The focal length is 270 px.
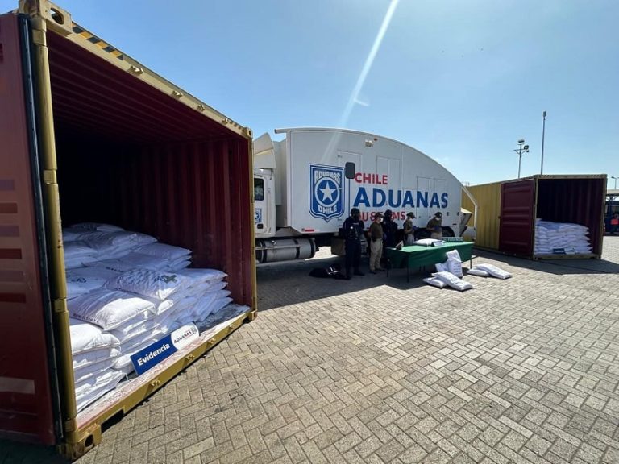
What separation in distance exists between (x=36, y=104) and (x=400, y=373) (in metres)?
3.71

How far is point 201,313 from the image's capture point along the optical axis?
379cm

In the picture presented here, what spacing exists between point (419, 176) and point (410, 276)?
3590mm

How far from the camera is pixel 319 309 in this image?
15.8 ft

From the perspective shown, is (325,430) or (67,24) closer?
(67,24)

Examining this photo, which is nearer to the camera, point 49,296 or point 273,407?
point 49,296

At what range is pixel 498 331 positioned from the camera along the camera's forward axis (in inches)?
153

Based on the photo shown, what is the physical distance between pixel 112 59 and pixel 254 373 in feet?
10.2

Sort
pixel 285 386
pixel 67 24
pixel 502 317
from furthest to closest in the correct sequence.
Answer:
pixel 502 317 > pixel 285 386 > pixel 67 24

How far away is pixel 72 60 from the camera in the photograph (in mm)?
2055

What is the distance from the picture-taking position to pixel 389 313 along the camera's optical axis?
15.0 feet

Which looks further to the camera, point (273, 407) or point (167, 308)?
point (167, 308)

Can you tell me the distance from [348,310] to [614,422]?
3114mm

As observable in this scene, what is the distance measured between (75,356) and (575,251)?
1325 cm

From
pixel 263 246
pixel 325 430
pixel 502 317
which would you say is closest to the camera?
pixel 325 430

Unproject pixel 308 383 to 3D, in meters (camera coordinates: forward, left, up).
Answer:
(2.76, 0.01, -1.54)

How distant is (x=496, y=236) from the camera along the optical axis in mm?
10922

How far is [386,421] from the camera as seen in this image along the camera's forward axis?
2.25 meters

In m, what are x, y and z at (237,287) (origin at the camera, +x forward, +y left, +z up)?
(4.41, 1.17, -0.90)

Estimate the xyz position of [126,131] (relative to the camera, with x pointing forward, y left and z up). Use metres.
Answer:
(3.85, 2.59, 1.43)

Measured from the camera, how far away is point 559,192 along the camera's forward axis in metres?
10.5

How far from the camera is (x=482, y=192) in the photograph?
38.9ft

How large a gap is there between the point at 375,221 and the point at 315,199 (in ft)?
5.65
